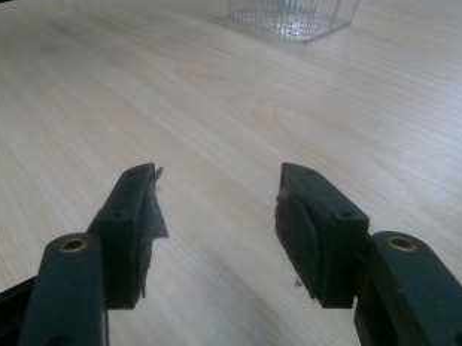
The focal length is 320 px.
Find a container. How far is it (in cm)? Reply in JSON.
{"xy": [300, 14], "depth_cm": 27.1}
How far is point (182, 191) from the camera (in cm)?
16.5
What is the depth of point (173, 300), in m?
0.125
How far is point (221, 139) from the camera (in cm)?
19.4
